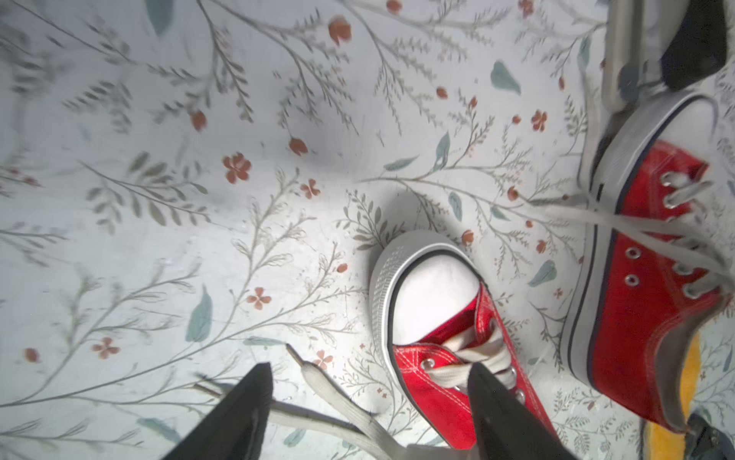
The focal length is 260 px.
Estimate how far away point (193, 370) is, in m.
0.165
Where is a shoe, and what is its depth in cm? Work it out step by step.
Position in the image: (437, 323)
Edges: (389, 375), (502, 322)
Span in the image = sqrt((502 - 389)^2 + (375 - 322)^2) = 125 px
Physical span ≈ 8.2 cm
Depth = focal length * physical span / span in the image = 260 * 8.2 / 125 = 17.1 cm
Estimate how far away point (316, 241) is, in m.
0.176
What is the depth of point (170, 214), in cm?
15.2
